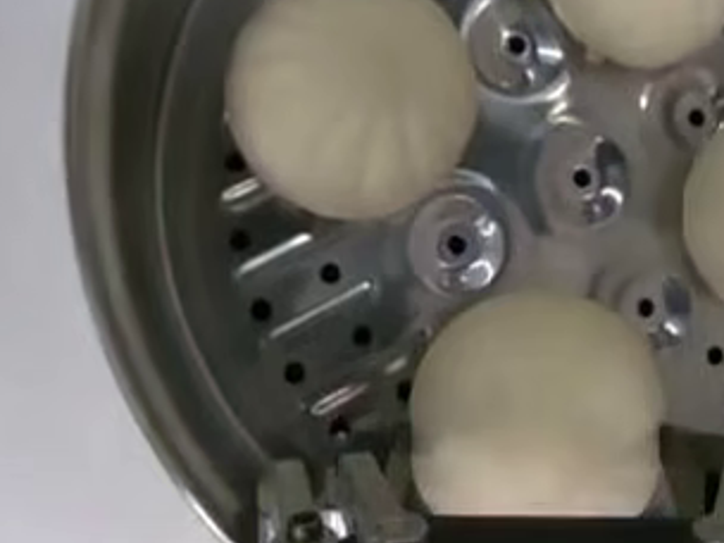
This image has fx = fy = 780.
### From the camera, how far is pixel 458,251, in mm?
259 millimetres.

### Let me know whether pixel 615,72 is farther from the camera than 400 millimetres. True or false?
False.

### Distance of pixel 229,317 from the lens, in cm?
25.3 centimetres.

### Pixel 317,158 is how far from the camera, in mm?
220 millimetres.

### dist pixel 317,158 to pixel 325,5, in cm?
4.3 centimetres.

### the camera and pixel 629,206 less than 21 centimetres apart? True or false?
False.

